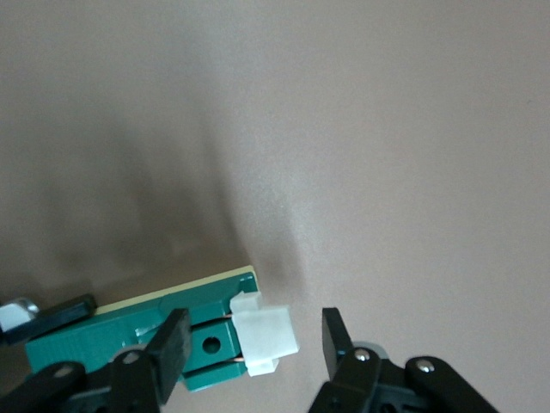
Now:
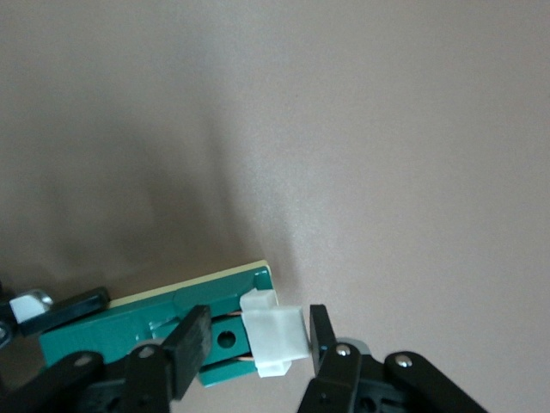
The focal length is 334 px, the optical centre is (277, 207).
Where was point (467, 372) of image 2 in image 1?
hidden
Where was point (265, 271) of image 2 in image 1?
[251, 276]
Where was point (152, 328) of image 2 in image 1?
[139, 334]
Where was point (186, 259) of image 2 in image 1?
[173, 265]
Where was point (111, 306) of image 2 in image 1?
[97, 313]
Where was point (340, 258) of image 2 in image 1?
[326, 262]
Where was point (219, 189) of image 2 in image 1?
[205, 196]
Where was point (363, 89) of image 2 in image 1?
[346, 96]
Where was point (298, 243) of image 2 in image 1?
[284, 248]
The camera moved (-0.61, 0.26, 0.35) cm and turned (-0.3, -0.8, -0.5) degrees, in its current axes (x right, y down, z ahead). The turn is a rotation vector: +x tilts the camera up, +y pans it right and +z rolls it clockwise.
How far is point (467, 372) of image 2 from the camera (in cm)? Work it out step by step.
Match in image 1: hidden, so can't triangulate
Depth by eye ≈ 23.5 cm
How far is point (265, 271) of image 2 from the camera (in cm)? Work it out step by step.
Match in image 1: (251, 276)
Lens distortion: small
With the camera's turn undone = (251, 276) rotated by (0.3, 0.8, 0.5) degrees = (255, 274)
Disparity in x = 255 - 265 = -10 px
Pixels from centre = 255 - 277 = -22 px
Depth = (focal length * move right - pixels from centre * move ahead) / disparity = (334 * (-0.61) - (-22) * 0.35) / (-10) = (-203.74 - (-7.7)) / (-10) = -196.04 / (-10) = 19.6 cm
